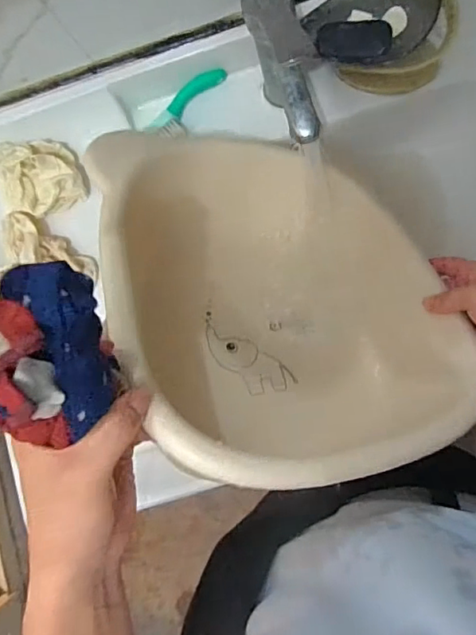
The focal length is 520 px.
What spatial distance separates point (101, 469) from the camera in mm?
299

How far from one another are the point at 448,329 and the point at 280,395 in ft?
0.552

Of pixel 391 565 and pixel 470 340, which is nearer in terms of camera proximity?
pixel 391 565

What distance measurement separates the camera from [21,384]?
0.858 ft

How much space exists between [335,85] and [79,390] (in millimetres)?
469

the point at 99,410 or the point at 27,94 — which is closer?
the point at 99,410

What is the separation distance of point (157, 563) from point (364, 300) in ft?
3.702

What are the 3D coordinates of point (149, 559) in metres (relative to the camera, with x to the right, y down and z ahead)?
(-0.222, 0.611, 1.427)

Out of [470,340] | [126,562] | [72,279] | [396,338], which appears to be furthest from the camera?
[126,562]

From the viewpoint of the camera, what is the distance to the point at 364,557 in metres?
0.382

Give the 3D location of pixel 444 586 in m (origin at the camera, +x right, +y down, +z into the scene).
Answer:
(0.116, 0.148, 0.298)

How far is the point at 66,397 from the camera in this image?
0.278 meters

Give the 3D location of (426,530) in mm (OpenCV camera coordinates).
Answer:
(130, 144, 364)

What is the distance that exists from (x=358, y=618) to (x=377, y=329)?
30.4 cm

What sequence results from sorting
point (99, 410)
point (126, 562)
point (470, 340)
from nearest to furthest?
1. point (99, 410)
2. point (470, 340)
3. point (126, 562)

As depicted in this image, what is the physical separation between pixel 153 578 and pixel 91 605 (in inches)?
47.53

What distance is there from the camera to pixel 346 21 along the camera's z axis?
0.513 m

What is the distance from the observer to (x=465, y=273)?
47.3 centimetres

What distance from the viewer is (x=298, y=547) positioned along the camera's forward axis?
1.613 ft

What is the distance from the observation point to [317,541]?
472mm

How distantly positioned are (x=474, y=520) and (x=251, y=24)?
0.457m

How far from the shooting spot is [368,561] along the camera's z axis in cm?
37.2

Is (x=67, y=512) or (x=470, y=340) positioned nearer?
(x=67, y=512)
